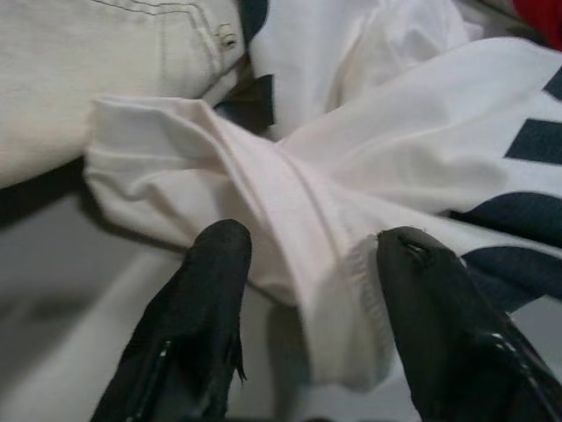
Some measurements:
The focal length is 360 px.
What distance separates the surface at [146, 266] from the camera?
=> It's about 131 millimetres away.
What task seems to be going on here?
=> A gripper seems to be handling or picking up clothes from a pile.
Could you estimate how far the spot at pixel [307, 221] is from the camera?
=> About 108 millimetres from the camera.
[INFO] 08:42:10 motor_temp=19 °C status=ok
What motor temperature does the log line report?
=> 19 °C
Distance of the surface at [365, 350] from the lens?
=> 96 millimetres, roughly.
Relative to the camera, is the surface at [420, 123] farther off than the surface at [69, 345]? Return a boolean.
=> True
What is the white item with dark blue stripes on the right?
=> a striped piece of fabric, likely clothing
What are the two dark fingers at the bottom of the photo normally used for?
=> gripping and picking things up
